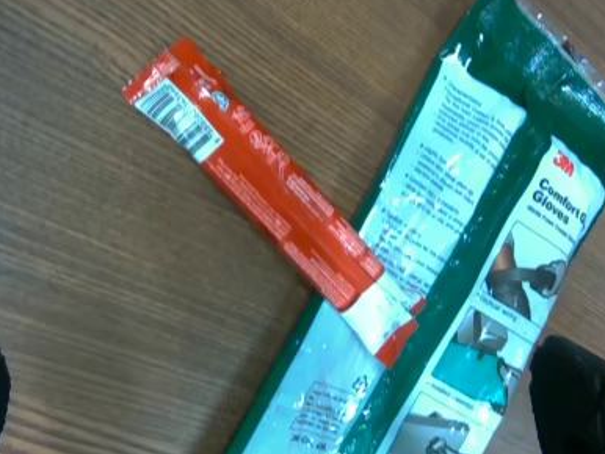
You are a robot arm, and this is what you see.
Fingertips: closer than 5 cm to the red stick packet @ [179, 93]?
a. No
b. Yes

a

